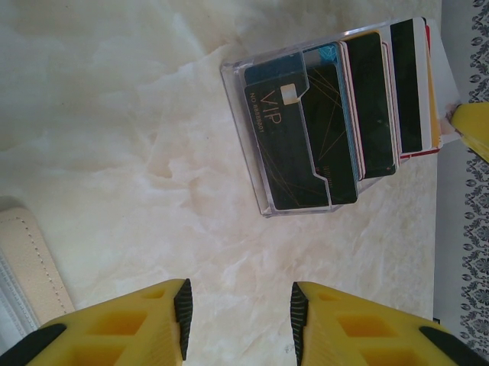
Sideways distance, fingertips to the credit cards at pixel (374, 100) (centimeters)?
right: 8.2
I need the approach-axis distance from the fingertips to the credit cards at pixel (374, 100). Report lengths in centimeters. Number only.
12.1
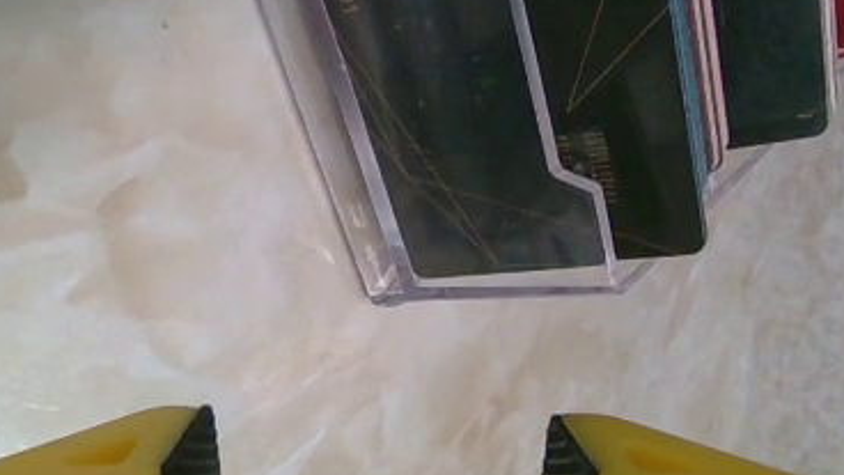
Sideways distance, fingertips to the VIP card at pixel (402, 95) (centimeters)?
right: 0.3
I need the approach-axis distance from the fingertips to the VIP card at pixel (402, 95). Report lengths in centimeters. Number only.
6.8
